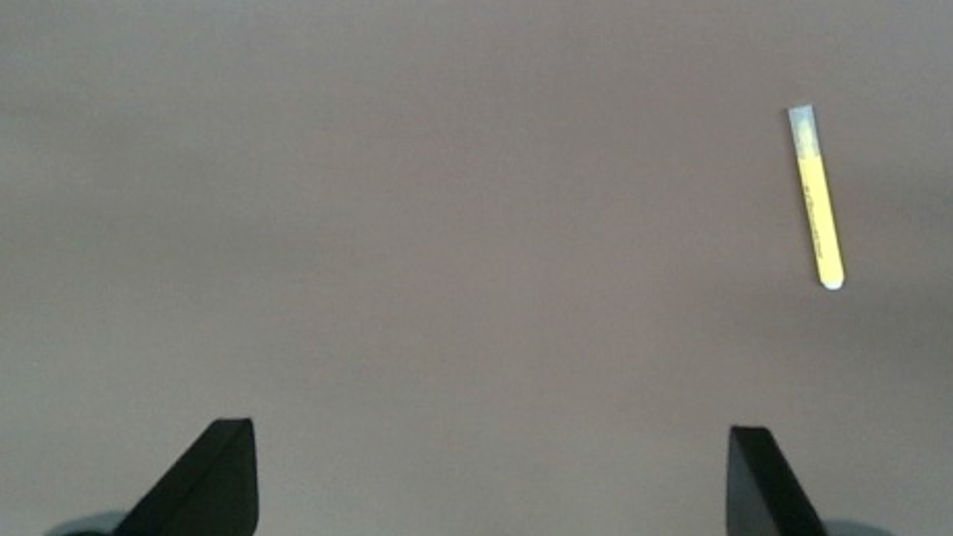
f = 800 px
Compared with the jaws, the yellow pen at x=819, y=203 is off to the right.
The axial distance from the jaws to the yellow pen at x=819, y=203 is 15 inches.
